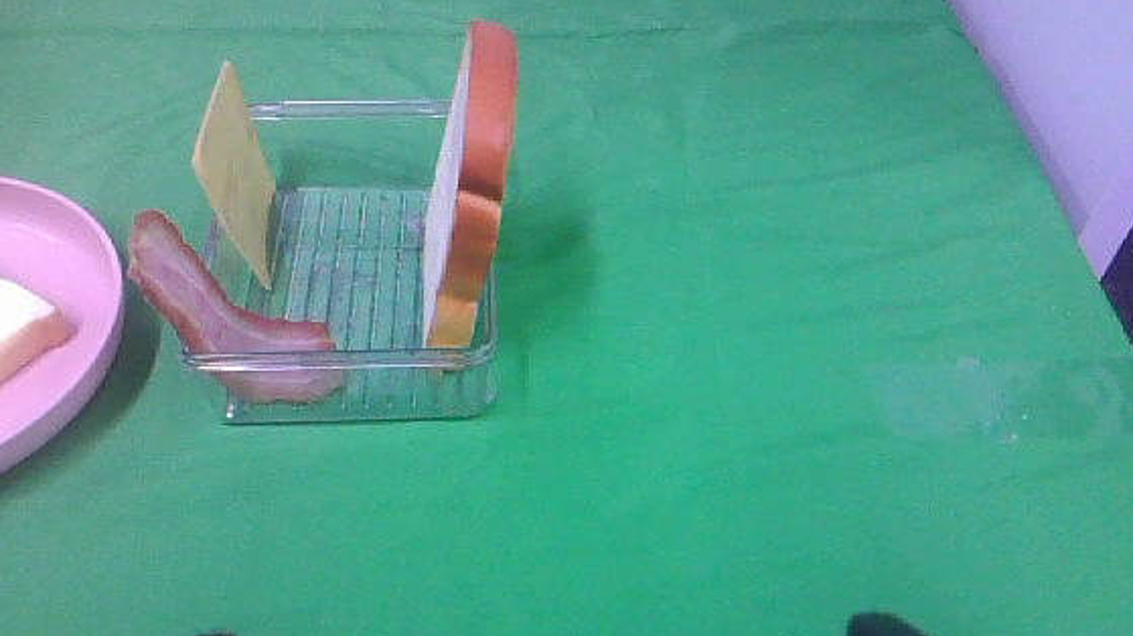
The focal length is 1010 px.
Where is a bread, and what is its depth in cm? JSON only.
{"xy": [465, 205], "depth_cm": 41.2}
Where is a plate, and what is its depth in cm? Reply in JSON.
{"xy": [19, 225], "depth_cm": 52.4}
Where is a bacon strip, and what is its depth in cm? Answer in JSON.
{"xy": [167, 270], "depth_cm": 41.9}
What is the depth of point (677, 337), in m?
0.501
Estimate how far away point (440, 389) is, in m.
0.472
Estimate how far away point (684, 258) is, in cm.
53.8
